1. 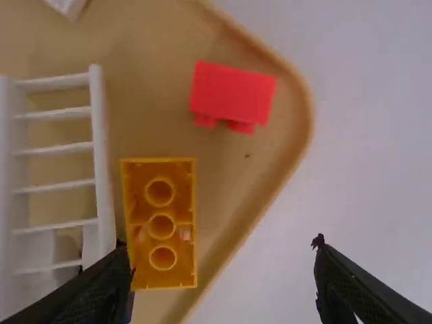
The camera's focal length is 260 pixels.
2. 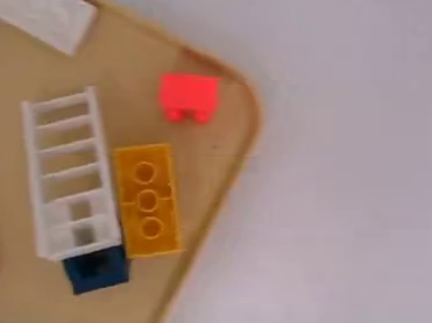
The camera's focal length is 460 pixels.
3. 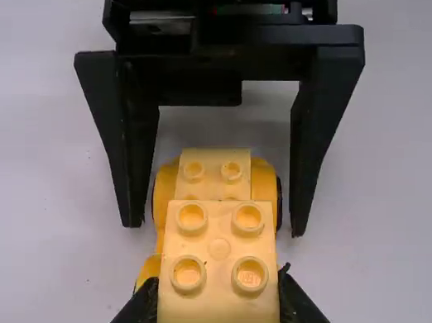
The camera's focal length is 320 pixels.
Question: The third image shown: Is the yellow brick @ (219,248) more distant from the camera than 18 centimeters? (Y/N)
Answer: N

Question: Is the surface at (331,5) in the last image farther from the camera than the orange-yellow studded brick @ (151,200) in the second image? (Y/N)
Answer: N

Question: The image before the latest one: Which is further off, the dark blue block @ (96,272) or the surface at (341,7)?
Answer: surface at (341,7)

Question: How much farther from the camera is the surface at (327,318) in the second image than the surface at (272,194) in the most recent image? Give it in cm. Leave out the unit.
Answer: 15.3

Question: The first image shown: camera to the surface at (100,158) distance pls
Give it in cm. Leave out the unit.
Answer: 10.9

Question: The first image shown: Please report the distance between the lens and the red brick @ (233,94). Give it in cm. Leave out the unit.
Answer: 10.4

